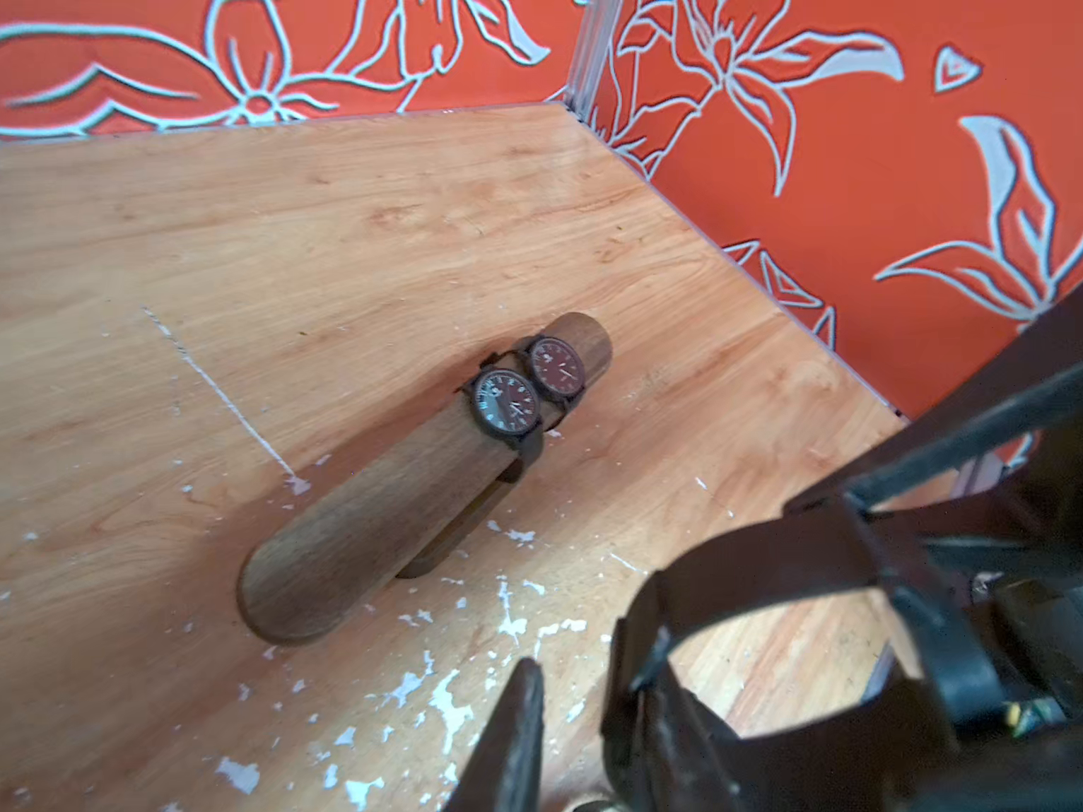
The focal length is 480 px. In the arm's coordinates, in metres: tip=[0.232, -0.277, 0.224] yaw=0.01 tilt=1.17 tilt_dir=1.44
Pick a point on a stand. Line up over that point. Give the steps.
Stand: pixel (370, 530)
Going straight down, the gripper lands at: (458, 768)
Gap right in the image: about -0.063 m
Gap up in the image: about 0.079 m
Image right, in the arm's axes = (cos(yaw), sin(yaw)) = (cos(0.01), sin(0.01)) = (1.000, 0.010)
Image up, in the arm's axes = (-sin(yaw), cos(yaw)) = (-0.010, 1.000)
Move = gap right * image right + gap up * image up = -0.063 * (1.000, 0.010) + 0.079 * (-0.010, 1.000) = (-0.064, 0.078) m
Target = tip + move = (0.232, -0.277) + (-0.064, 0.078) = (0.168, -0.199) m
Distance to move = sqrt((-0.064)^2 + 0.078^2) = 0.101 m
Lined up to begin with (within 0.02 m)? 0.101 >= 0.02, so no
